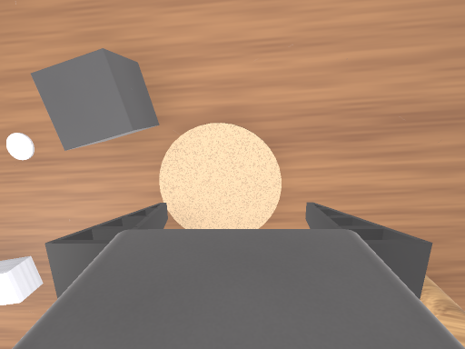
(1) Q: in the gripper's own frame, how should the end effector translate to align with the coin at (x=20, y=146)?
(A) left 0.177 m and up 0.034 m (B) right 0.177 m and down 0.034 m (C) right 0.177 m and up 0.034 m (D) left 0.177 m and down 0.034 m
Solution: (A)
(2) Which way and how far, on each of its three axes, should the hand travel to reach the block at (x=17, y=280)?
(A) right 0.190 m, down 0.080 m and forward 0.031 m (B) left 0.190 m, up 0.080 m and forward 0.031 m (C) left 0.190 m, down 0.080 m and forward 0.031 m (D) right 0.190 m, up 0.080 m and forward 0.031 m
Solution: (C)
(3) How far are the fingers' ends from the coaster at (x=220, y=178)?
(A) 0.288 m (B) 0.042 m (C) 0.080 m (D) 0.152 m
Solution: (B)
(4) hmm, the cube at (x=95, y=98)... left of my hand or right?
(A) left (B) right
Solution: (A)
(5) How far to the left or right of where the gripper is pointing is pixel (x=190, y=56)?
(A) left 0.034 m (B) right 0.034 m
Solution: (A)
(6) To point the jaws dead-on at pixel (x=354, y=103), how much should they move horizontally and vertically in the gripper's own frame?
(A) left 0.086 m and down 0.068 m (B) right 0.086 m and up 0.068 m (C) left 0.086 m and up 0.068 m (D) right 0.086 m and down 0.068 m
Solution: (B)
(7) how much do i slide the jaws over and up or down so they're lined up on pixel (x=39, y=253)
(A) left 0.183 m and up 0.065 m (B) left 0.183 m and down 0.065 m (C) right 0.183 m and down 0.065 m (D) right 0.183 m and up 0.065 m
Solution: (B)
